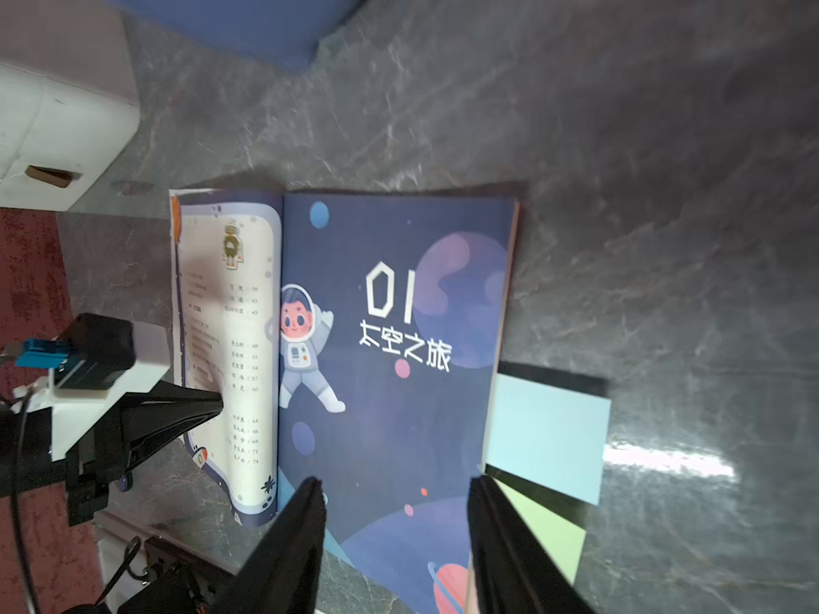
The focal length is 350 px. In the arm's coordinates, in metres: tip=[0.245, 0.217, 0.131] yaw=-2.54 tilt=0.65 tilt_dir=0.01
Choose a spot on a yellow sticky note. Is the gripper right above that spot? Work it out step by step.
Yellow sticky note: pixel (560, 538)
Going straight down, the gripper lands at: (509, 375)
Gap right in the picture ≈ 0.032 m
Gap up in the picture ≈ -0.079 m
Picture right, in the arm's axes = (cos(yaw), sin(yaw)) = (cos(-2.54), sin(-2.54)) = (-0.824, -0.566)
Picture up, in the arm's axes = (-sin(yaw), cos(yaw)) = (0.566, -0.824)
Move = gap right * picture right + gap up * picture up = 0.032 * (-0.824, -0.566) + (-0.079) * (0.566, -0.824) = (-0.071, 0.047) m
Goal = tip + move = (0.245, 0.217) + (-0.071, 0.047) = (0.174, 0.264) m
Length of the move = sqrt((-0.071)^2 + 0.047^2) = 0.085 m
Lined up (within 0.02 m)? 0.085 >= 0.02, so no
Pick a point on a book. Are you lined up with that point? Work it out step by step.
Book: pixel (339, 297)
Going straight down, the gripper lands at: (509, 375)
Gap right in the picture ≈ -0.123 m
Gap up in the picture ≈ 0.035 m
Picture right, in the arm's axes = (cos(yaw), sin(yaw)) = (cos(-2.54), sin(-2.54)) = (-0.824, -0.566)
Picture up, in the arm's axes = (-sin(yaw), cos(yaw)) = (0.566, -0.824)
Move = gap right * picture right + gap up * picture up = -0.123 * (-0.824, -0.566) + 0.035 * (0.566, -0.824) = (0.121, 0.041) m
Goal = tip + move = (0.245, 0.217) + (0.121, 0.041) = (0.366, 0.258) m
Length of the move = sqrt(0.121^2 + 0.041^2) = 0.128 m
Lined up (within 0.02 m)? 0.128 >= 0.02, so no
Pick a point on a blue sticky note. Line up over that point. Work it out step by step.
Blue sticky note: pixel (547, 429)
Going straight down, the gripper lands at: (509, 375)
Gap right in the picture ≈ 0.021 m
Gap up in the picture ≈ -0.026 m
Picture right, in the arm's axes = (cos(yaw), sin(yaw)) = (cos(-2.54), sin(-2.54)) = (-0.824, -0.566)
Picture up, in the arm's axes = (-sin(yaw), cos(yaw)) = (0.566, -0.824)
Move = gap right * picture right + gap up * picture up = 0.021 * (-0.824, -0.566) + (-0.026) * (0.566, -0.824) = (-0.032, 0.010) m
Goal = tip + move = (0.245, 0.217) + (-0.032, 0.010) = (0.213, 0.227) m
Length of the move = sqrt((-0.032)^2 + 0.010^2) = 0.034 m
Already lined up (within 0.02 m)? 0.034 >= 0.02, so no
